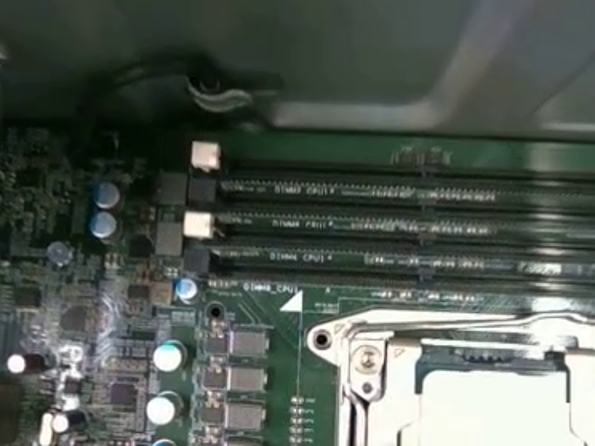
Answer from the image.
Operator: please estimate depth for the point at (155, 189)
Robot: I'd estimate 20 centimetres.
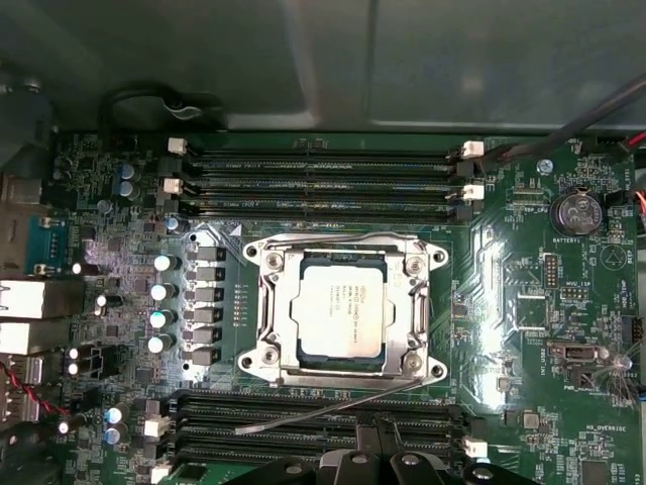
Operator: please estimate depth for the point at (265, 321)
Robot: I'd estimate 20 centimetres.
